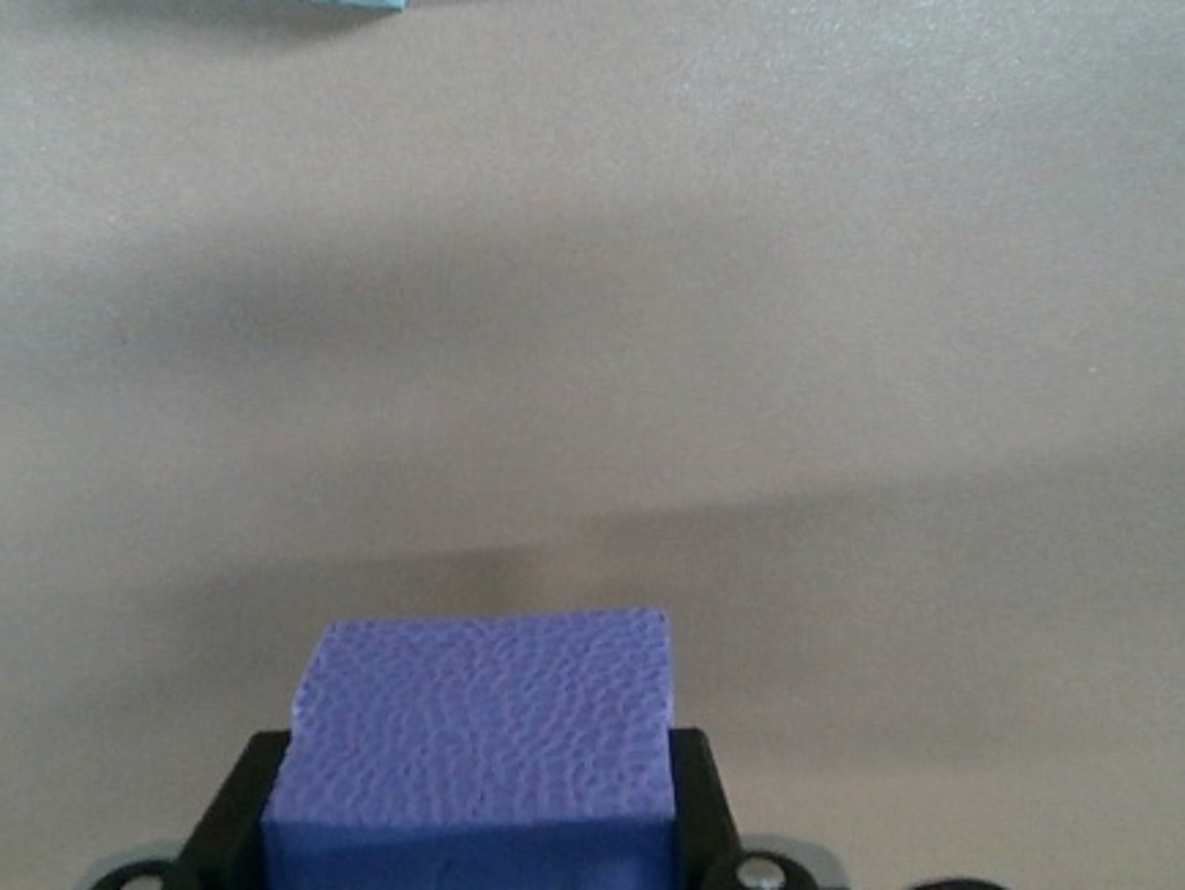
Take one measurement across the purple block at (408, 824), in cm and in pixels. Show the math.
Real span ≈ 4.9 cm
Opposite edges: (263, 824), (673, 824)
Apparent span = 673 − 263 = 410 px
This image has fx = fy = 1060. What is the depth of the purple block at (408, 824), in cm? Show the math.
Depth = focal length × real span ÷ apparent span = 1060 × 4.9 ÷ 410 = 12.7 cm
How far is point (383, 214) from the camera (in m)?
0.232
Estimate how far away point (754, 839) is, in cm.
25.8
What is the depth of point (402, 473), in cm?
24.6
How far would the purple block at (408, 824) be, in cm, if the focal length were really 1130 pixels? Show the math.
Depth = focal length × real span ÷ apparent span = 1130 × 4.9 ÷ 410 = 13.5 cm
